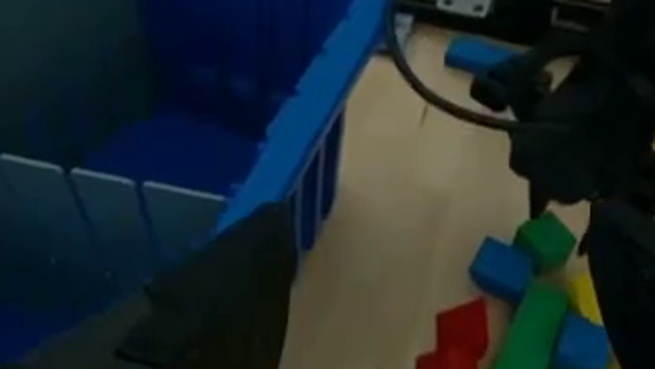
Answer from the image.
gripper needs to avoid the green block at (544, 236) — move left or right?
left
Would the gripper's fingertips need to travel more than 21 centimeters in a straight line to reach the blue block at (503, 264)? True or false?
true
